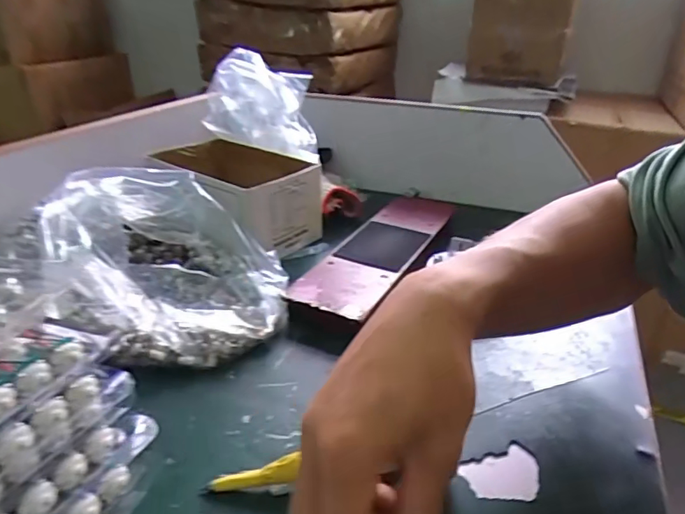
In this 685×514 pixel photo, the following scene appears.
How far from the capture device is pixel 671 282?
324 millimetres

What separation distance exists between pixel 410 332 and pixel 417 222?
0.372m

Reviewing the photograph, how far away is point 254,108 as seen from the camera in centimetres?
67.7

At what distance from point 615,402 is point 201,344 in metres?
0.328

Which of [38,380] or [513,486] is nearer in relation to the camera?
[38,380]

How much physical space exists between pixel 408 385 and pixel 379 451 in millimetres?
32

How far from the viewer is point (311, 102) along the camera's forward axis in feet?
2.325

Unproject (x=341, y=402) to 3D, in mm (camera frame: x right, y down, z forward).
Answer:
(0, 69, 242)

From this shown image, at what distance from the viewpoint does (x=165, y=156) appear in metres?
0.648

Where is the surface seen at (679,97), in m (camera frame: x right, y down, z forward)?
(0.942, -0.446, 1.360)

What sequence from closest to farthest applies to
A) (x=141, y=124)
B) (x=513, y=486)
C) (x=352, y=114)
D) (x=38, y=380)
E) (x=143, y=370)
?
1. (x=38, y=380)
2. (x=513, y=486)
3. (x=143, y=370)
4. (x=141, y=124)
5. (x=352, y=114)

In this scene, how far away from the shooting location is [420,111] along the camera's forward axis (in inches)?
28.27

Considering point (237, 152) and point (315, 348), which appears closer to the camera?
point (315, 348)

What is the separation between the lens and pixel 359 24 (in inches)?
64.11

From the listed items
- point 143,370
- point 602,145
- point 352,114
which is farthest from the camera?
point 602,145

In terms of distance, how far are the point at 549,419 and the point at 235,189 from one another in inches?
14.24

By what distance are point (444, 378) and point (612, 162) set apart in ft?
4.536

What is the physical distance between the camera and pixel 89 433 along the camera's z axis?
0.313 meters

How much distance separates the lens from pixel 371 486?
231mm

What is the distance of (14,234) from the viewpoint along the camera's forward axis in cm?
47.5

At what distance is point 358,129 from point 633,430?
1.734 ft

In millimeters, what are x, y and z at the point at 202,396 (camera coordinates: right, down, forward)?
(-105, 106, 391)
